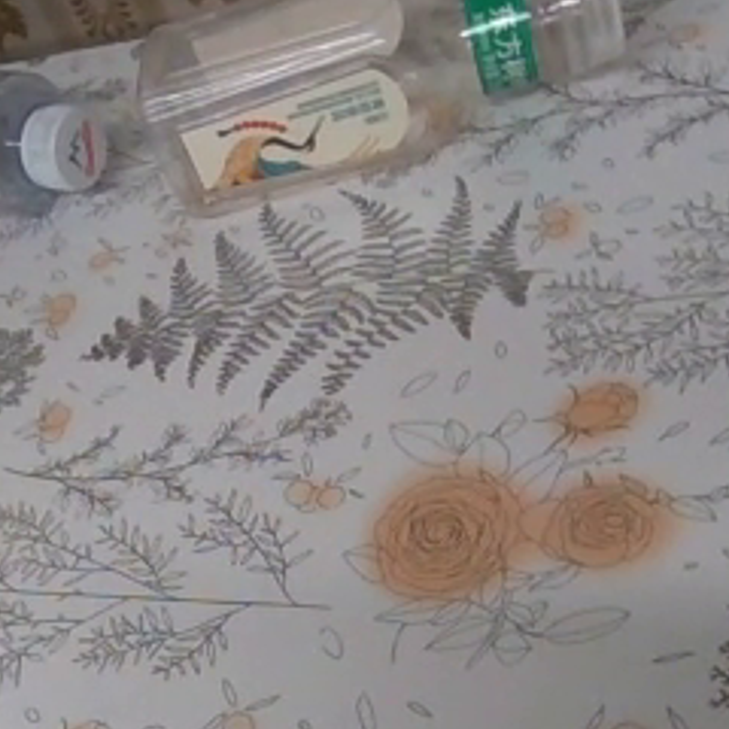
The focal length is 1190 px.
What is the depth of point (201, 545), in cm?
35.8
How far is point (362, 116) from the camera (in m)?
0.40
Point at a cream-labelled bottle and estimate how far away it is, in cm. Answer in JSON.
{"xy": [350, 71], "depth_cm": 39.8}
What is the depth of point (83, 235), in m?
0.48
